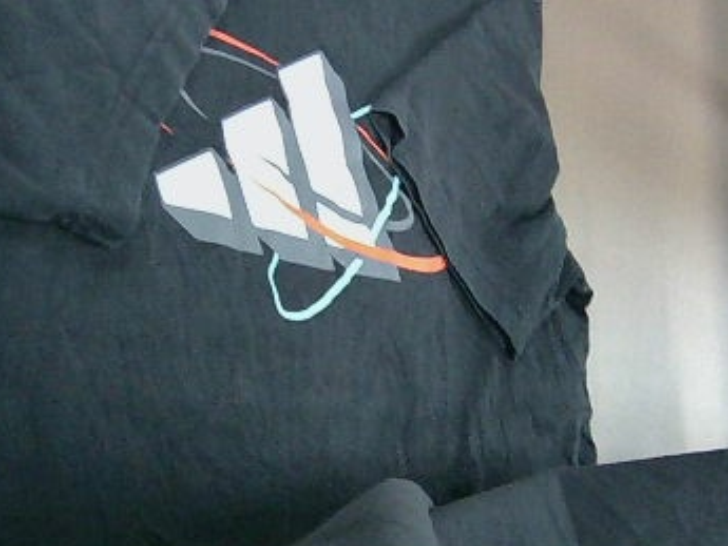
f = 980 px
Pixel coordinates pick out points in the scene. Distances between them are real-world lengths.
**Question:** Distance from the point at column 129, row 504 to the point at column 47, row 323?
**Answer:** 2.8 in

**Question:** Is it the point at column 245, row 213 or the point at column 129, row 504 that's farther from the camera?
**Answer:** the point at column 245, row 213

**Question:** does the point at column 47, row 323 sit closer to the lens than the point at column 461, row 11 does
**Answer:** yep

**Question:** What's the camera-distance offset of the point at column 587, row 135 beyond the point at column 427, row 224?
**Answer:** 6.7 in

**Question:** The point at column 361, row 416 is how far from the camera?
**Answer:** 18.3 in

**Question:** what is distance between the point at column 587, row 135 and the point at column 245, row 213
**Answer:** 13.8 in

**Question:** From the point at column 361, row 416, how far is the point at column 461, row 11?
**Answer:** 10.4 in

